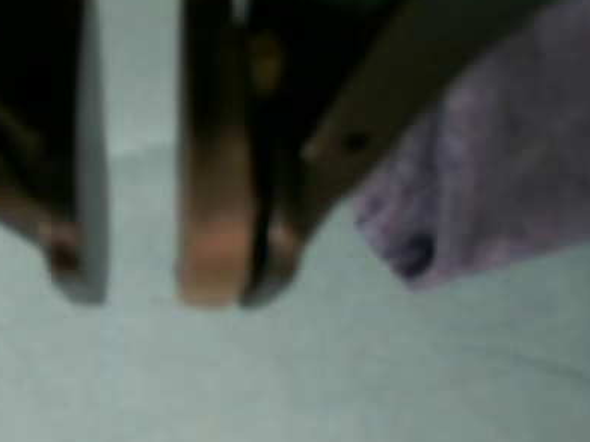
The z-distance from the camera to point (153, 290) is 24.9 centimeters.
The camera is separated from point (165, 165) by 23.7 centimeters.
Point (376, 411) sits 26.9 centimeters from the camera.
Looking through the camera, point (97, 397) is about 25.9 centimeters away.
The range from the camera to point (169, 115) is 23.2 centimeters.
